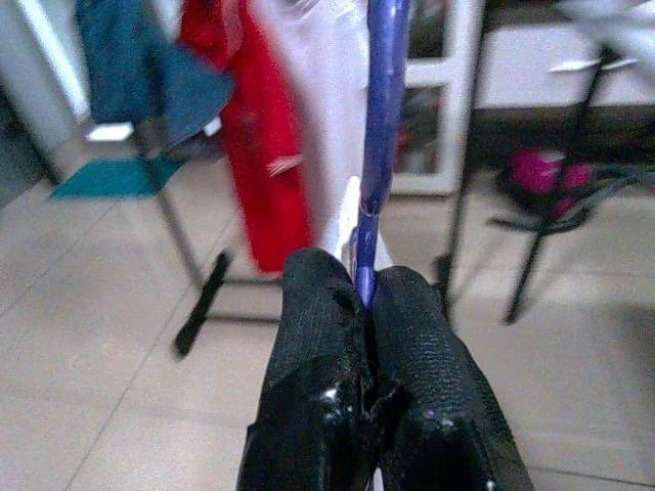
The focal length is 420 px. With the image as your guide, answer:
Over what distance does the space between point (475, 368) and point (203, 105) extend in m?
0.686

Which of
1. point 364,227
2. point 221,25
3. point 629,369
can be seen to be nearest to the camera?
point 364,227

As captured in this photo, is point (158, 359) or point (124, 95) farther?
point (158, 359)

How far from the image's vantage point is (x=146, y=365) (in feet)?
3.464

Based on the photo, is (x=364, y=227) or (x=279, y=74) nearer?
(x=364, y=227)

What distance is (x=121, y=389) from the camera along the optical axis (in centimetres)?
100.5

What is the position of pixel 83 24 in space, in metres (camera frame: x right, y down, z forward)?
(-0.400, -0.358, 0.682)

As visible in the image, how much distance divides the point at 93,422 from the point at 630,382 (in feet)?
3.929

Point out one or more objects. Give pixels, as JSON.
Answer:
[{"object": "purple hanger", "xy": [382, 122]}]

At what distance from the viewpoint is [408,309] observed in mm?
71

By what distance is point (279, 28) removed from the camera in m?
0.706

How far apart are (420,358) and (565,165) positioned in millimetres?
851

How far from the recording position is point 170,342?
3.630ft

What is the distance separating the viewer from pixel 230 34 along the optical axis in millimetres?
637

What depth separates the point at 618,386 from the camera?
0.892 m

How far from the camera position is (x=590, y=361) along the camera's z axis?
0.935 meters

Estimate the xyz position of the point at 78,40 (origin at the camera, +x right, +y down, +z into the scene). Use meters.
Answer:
(-0.417, -0.337, 0.696)
